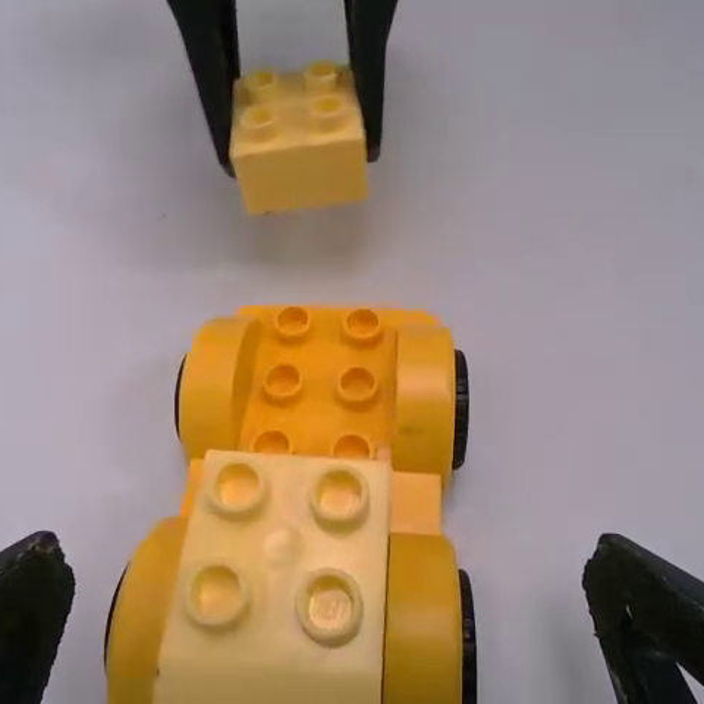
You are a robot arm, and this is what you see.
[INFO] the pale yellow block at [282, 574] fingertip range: 1.0 centimetres
